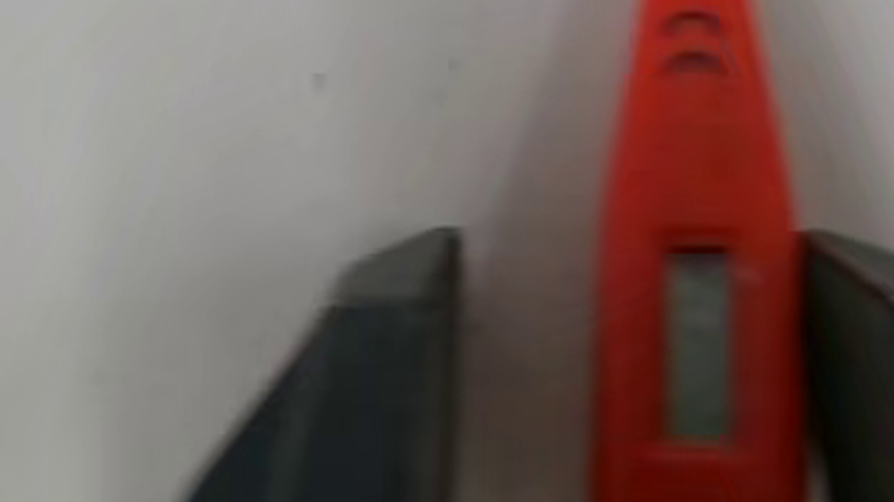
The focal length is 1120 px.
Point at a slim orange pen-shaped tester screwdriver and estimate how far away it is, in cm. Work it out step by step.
Pixel: (686, 353)
Endpoints: (596, 294), (796, 294)
Size in the image = 796 - 596 = 200 px
Real size ≈ 1.7 cm
Distance = focal length × real size / size in the image = 1120 × 1.7 / 200 = 9.5 cm
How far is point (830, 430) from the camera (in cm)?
9.1
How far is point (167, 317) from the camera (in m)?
0.104
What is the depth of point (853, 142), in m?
0.107
